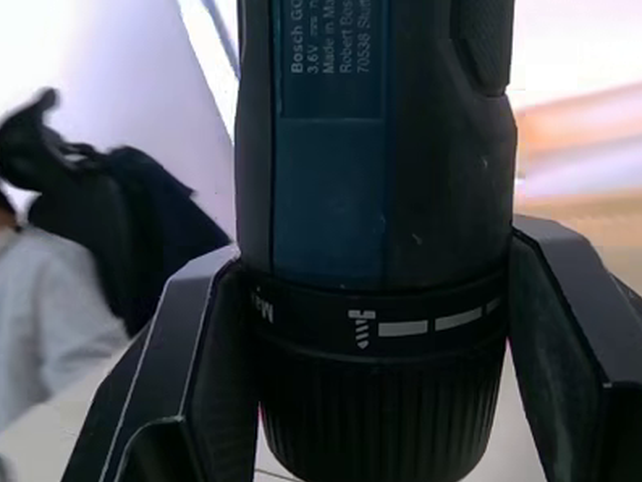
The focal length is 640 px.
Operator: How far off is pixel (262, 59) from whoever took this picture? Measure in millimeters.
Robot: 73 mm.
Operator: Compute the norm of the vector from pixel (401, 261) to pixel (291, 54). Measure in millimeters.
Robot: 27 mm.
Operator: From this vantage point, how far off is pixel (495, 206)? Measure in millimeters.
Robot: 79 mm.
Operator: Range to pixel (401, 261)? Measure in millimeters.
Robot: 75 mm.
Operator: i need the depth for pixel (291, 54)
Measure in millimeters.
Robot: 71 mm.
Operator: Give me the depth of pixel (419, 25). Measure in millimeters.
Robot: 67 mm.
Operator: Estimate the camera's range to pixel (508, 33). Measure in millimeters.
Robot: 75 mm.
